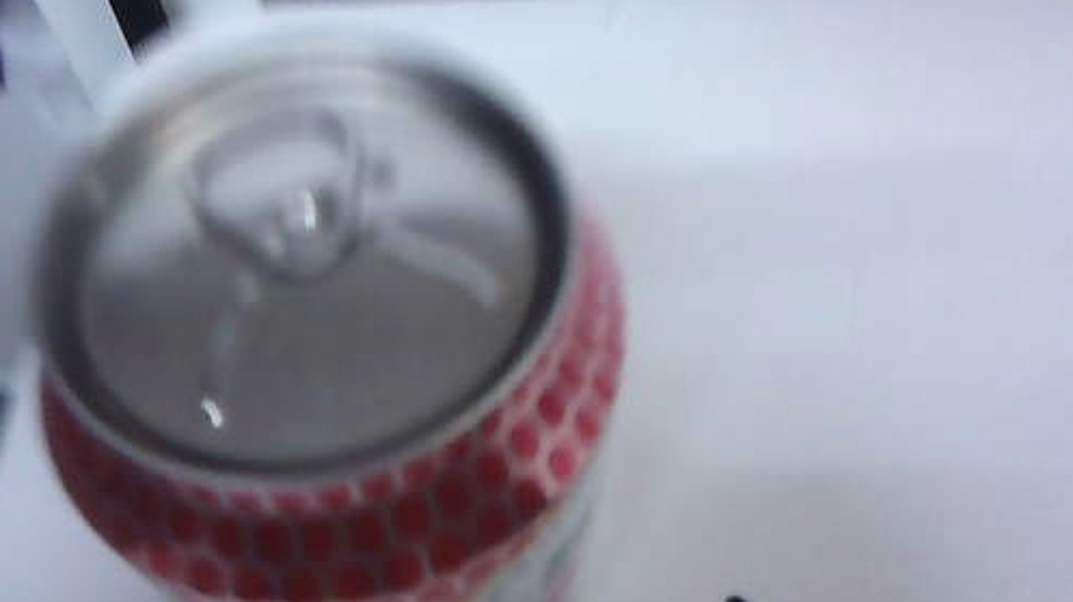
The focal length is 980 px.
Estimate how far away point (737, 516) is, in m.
0.192
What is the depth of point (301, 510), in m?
0.090
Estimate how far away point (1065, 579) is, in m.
0.181
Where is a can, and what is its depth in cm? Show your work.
Position in the image: (324, 406)
Opposite edges: (38, 320), (601, 445)
Apparent size = √((601 - 38)² + (445 - 320)²) = 577 px
Physical size ≈ 5.9 cm
Distance = focal length · physical size / apparent size = 980 · 5.9 / 577 = 10.0 cm
